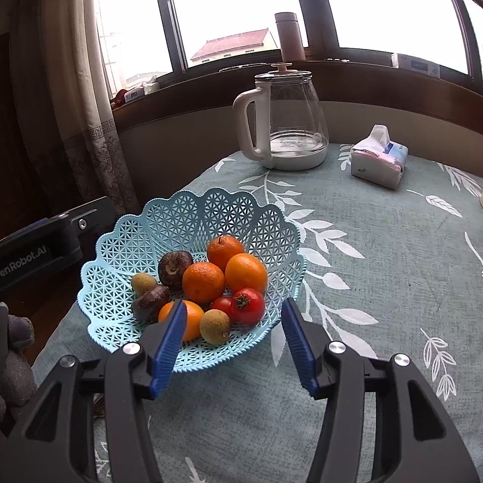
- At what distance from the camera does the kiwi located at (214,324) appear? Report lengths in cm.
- 16.4 cm.
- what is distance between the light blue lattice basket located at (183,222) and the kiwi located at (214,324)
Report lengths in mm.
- 156 mm.
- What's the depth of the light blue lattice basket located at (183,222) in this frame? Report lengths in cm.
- 28.3 cm.
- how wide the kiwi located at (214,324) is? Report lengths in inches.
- 0.9 in.
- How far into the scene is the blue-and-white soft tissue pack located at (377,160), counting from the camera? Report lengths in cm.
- 30.6 cm.
